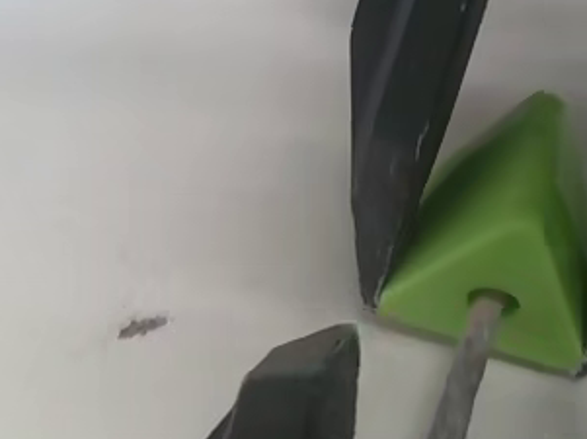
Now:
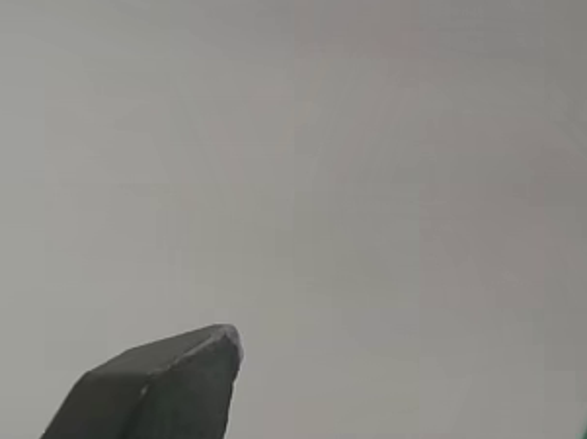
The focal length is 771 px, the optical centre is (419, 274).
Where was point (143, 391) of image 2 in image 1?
on the gripper
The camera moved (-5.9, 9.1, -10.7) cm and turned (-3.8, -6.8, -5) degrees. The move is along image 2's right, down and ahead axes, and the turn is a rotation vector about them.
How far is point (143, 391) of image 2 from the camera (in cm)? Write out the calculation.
Same point in image 1: it moves with the camera, so can't triangulate
Depth ≈ 7.2 cm
